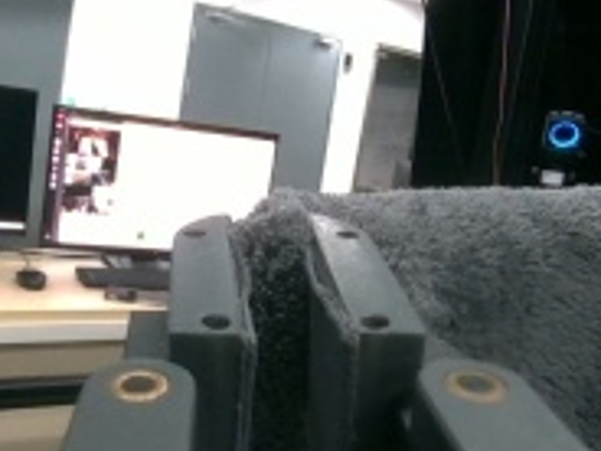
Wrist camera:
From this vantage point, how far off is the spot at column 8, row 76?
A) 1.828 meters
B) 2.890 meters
A) 1.828 meters
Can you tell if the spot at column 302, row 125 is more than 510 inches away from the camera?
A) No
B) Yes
A) No
